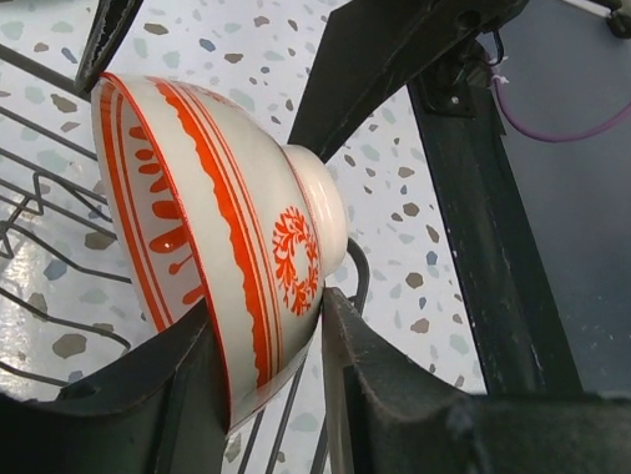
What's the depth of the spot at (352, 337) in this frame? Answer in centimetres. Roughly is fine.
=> 10 centimetres.
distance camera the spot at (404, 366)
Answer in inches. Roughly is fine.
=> 3 inches.
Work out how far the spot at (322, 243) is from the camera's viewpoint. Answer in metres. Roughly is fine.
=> 0.14 metres.
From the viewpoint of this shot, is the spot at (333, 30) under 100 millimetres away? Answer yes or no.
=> No.
